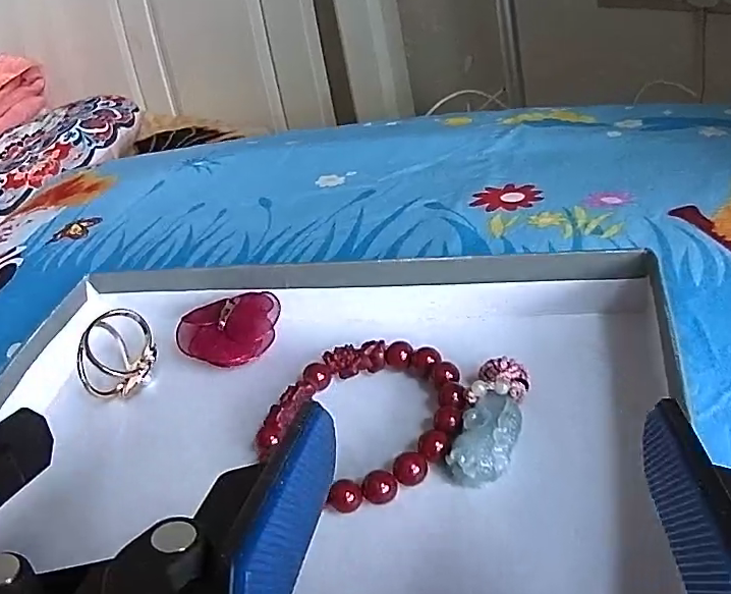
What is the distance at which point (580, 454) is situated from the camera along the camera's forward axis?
0.649ft

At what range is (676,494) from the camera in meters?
0.09

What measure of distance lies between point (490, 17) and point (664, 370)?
0.65 metres

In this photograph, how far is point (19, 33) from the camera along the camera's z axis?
1.12 metres

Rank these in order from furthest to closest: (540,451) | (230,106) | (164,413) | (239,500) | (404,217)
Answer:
(230,106) → (404,217) → (164,413) → (540,451) → (239,500)

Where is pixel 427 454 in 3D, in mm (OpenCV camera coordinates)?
(20, 53, 206)

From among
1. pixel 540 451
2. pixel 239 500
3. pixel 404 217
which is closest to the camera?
pixel 239 500

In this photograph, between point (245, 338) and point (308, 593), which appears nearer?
point (308, 593)

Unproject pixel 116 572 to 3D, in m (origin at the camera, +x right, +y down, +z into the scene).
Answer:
(-0.034, 0.036, 0.073)

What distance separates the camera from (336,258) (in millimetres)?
344

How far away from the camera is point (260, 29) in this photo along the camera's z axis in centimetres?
84.6

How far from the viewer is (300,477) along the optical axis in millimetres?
104

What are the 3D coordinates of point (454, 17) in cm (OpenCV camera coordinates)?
(10.5, -36.0, 75.0)

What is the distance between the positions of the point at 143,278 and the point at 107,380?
0.187 feet

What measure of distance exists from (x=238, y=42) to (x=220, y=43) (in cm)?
3.7

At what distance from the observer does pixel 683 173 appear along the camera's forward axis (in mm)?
334

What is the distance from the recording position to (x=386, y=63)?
0.78 m

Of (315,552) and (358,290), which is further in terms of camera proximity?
(358,290)

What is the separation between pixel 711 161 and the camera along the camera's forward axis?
0.34 metres

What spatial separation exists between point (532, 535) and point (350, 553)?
0.191 feet

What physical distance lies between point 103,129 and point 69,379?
58.1cm

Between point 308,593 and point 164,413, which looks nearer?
point 308,593

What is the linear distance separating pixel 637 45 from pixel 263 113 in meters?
0.56
